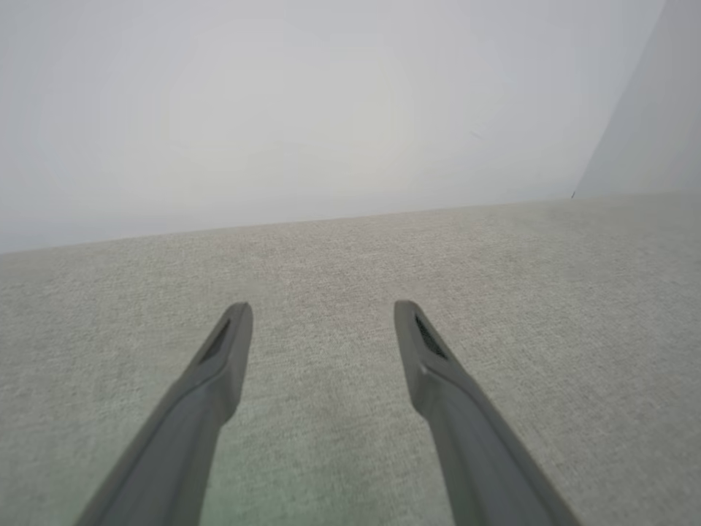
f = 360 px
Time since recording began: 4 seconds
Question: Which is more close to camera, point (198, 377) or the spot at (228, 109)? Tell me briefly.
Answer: Point (198, 377), by the look of it.

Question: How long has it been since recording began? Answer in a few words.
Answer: 4 seconds

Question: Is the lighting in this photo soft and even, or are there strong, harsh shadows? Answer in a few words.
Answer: Soft and even

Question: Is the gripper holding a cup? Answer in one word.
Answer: No

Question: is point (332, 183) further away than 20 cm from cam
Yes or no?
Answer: Yes

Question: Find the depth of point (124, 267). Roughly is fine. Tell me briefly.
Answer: I'd estimate 24 cm.

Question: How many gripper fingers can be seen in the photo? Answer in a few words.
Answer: Two fingers

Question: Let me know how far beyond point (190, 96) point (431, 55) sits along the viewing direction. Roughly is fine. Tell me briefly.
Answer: That's about 8 cm.

